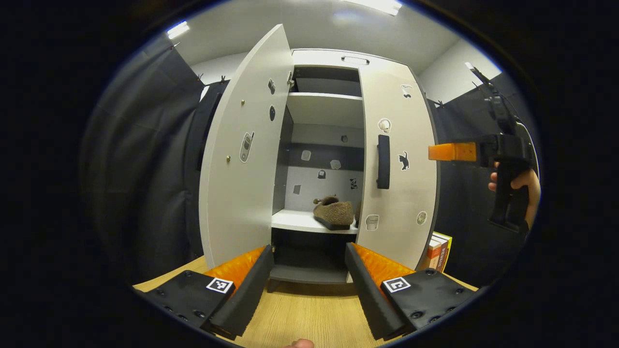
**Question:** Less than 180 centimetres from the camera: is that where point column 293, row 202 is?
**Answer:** yes

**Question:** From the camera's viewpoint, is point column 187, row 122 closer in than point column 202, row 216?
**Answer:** no

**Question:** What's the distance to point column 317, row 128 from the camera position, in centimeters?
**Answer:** 72.9 centimetres

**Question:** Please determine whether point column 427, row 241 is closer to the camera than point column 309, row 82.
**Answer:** yes

